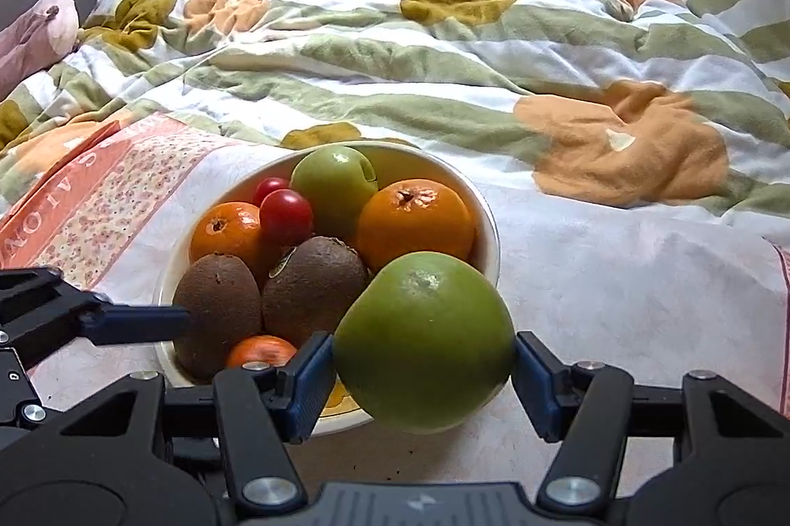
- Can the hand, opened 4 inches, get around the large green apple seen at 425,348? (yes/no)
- yes
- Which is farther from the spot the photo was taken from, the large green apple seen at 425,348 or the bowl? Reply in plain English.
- The bowl lies farther out.
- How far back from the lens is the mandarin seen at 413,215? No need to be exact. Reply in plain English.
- Estimated at 10 inches.
